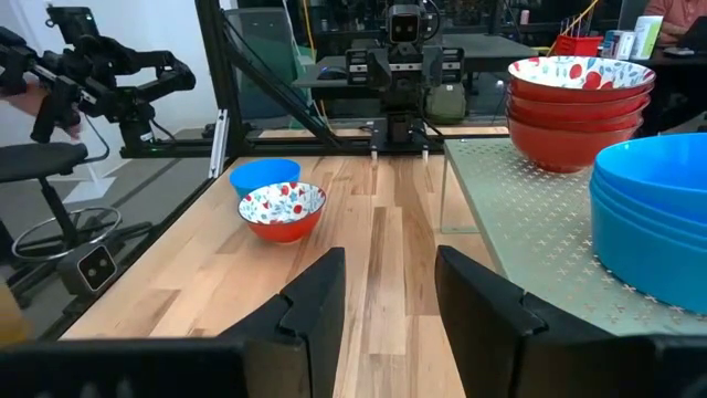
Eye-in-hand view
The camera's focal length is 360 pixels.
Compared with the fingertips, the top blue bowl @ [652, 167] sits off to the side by 18.3 centimeters to the right.
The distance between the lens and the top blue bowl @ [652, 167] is 23.6 centimeters.
